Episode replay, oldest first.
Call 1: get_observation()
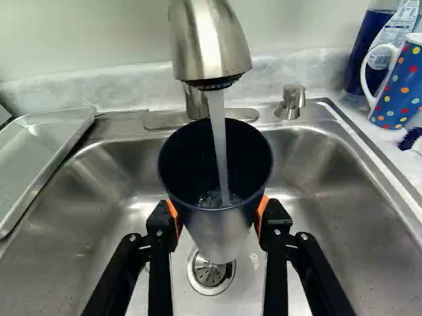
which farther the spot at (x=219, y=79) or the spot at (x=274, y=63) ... The spot at (x=274, y=63).
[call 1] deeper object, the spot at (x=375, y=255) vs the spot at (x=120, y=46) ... The spot at (x=120, y=46).
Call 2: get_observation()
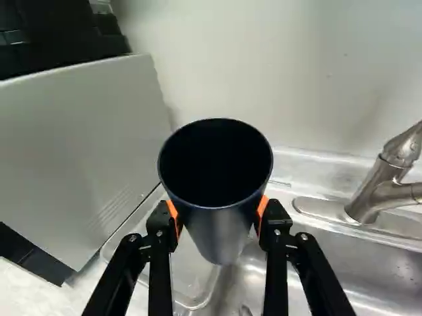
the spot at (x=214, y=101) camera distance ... 16.7 in.
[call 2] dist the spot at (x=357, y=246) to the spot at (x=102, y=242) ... 20.6 in.
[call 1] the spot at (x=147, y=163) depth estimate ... 15.0 in.
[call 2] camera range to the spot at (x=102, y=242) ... 12.1 in.
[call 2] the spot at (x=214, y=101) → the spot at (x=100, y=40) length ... 10.1 in.
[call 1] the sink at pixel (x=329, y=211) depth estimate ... 13.0 in.
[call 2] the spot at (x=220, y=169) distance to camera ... 6.7 in.
